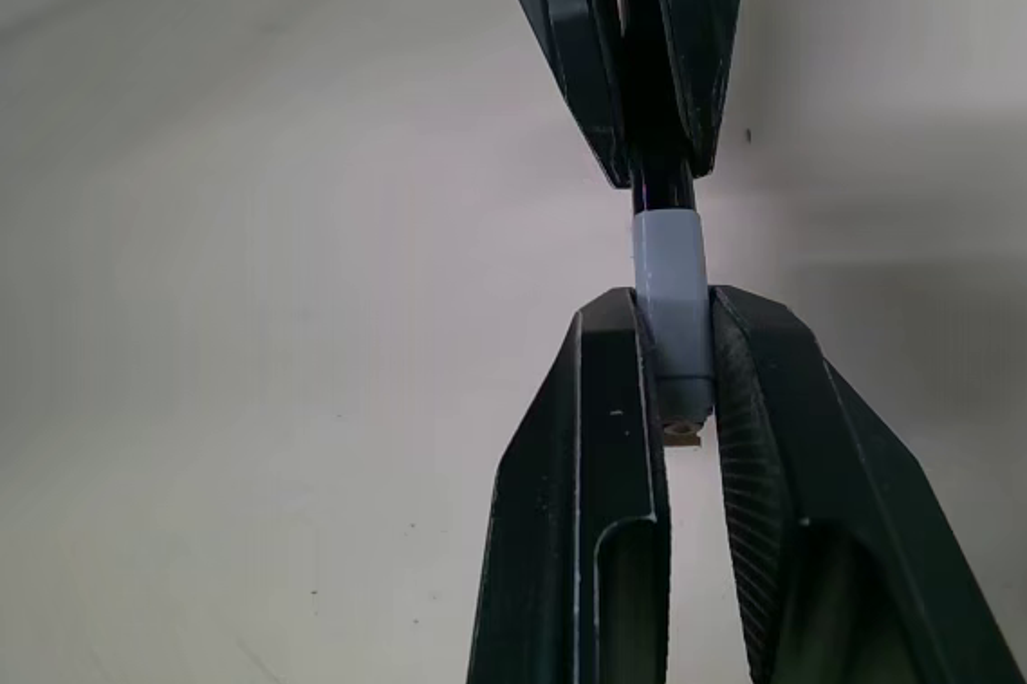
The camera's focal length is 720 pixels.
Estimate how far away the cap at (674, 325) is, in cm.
9.7
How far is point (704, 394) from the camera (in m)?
0.090
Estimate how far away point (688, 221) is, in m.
0.097
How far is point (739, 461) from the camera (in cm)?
7.7
